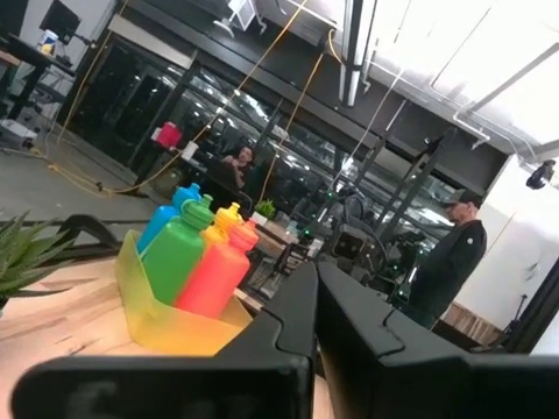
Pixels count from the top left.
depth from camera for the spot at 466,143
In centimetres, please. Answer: Somewhere near 510.7 centimetres.
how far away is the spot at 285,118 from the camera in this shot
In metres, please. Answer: Roughly 5.089 metres.
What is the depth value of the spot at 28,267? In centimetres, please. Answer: Roughly 34.2 centimetres from the viewpoint.
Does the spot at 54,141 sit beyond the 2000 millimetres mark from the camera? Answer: Yes
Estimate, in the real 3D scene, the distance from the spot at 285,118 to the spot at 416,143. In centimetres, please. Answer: The distance is about 178.3 centimetres.
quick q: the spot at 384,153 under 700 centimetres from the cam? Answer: Yes
